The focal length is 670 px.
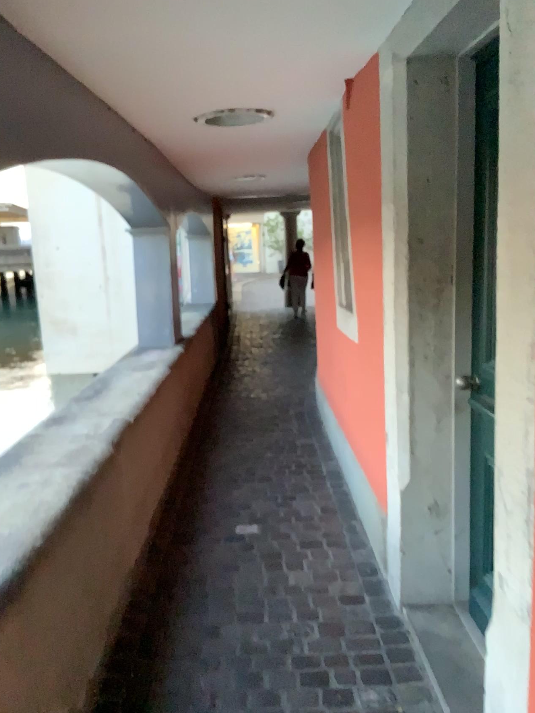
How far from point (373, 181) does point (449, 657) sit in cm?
170

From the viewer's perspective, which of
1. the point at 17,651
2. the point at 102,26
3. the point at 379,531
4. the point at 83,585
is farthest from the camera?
the point at 379,531

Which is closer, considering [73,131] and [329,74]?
[73,131]

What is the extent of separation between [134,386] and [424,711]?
2.11 m

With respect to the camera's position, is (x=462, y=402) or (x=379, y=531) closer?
(x=462, y=402)

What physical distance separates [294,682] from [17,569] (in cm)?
98

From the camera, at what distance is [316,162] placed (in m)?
4.65

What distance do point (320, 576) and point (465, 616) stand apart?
0.60 m

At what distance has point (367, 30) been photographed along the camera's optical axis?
211cm

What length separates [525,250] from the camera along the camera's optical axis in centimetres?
124

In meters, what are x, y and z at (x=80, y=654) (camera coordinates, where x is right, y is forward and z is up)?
(-0.55, 1.95, -0.87)

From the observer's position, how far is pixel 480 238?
88.1 inches

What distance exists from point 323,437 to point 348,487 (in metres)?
1.17

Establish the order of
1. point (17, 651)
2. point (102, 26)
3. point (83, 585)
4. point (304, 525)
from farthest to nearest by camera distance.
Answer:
point (304, 525), point (83, 585), point (102, 26), point (17, 651)

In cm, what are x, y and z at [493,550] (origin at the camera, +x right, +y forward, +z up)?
(47, 140, -40)

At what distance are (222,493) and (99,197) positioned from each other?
1808 mm

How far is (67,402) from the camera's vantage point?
316cm

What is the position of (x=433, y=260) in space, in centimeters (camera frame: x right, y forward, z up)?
(55, 226, 32)

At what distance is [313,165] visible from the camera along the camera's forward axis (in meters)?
4.72

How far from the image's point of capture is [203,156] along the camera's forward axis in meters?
4.81

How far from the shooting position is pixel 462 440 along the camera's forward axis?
239 centimetres

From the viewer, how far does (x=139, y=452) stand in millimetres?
3007

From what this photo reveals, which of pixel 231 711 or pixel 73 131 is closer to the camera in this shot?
pixel 231 711
